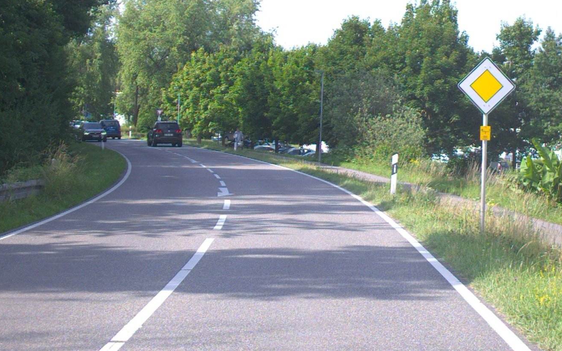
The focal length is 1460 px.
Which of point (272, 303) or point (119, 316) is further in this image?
point (272, 303)

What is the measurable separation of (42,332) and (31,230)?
40.7 feet

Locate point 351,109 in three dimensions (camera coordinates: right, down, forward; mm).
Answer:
(3668, -3382, 75650)

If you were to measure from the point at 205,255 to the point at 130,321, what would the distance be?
7.08 m

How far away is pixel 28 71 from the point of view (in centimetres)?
4707

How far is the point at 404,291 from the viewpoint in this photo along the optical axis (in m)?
15.1

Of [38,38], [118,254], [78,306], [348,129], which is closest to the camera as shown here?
[78,306]

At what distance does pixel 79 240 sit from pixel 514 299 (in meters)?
9.92

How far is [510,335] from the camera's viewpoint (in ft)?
38.9

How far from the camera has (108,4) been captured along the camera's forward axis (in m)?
70.5

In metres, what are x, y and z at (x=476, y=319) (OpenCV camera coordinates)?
(1.74, 1.28, 12.98)

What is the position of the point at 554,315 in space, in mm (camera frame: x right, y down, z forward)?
(2126, 1084, 11296)

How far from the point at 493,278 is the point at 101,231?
10.5 m

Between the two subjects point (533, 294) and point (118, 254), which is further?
point (118, 254)

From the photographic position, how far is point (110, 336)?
1147 centimetres

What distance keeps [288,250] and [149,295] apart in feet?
19.6

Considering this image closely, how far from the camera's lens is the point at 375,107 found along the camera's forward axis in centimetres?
7541

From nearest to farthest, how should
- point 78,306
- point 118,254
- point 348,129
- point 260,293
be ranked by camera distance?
point 78,306 → point 260,293 → point 118,254 → point 348,129

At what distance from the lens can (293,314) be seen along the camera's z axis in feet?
43.1

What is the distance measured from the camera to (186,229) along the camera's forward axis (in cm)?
2458

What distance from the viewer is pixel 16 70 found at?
142 ft

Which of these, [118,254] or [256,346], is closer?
[256,346]

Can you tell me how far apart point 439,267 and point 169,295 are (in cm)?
458
